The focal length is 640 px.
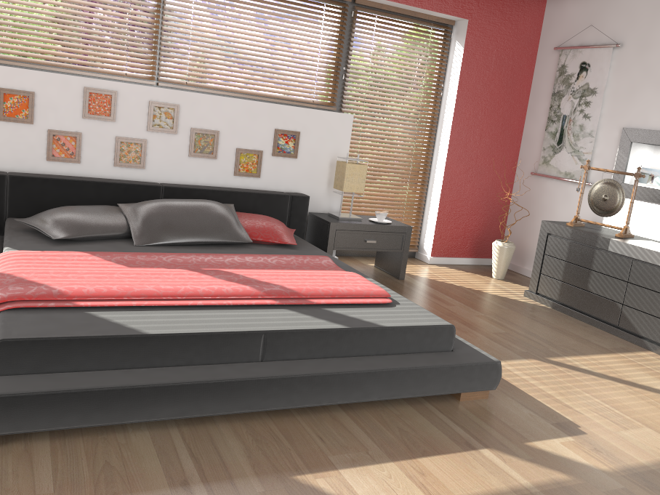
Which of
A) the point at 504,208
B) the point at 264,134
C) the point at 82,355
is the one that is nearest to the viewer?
the point at 82,355

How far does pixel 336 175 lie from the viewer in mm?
4875

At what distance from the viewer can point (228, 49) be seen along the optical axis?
4746 mm

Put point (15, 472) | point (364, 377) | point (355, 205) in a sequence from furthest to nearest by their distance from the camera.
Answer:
point (355, 205)
point (364, 377)
point (15, 472)

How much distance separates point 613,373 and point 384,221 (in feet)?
6.77

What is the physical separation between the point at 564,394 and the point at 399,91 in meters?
3.15

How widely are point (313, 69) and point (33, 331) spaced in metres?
3.41

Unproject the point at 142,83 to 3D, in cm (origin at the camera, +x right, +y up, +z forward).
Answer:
(-132, 115, 454)

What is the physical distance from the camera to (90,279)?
8.92ft

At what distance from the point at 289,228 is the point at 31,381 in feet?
8.17

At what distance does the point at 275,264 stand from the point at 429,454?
1472 mm

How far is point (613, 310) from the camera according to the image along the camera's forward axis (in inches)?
167

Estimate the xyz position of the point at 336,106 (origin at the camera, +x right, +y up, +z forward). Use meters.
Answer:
(0.06, 1.15, 5.24)

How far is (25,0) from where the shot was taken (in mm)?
4184

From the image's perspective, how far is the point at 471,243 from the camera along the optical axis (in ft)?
19.3

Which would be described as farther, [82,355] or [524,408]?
[524,408]

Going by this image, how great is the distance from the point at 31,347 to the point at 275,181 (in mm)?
2864

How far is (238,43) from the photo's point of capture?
4744mm

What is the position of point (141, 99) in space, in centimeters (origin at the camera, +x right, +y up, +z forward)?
(-126, 98, 430)

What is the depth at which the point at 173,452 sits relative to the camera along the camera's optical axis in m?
2.15

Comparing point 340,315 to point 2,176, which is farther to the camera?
point 2,176

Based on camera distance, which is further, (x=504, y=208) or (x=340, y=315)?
(x=504, y=208)

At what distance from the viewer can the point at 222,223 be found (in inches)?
154
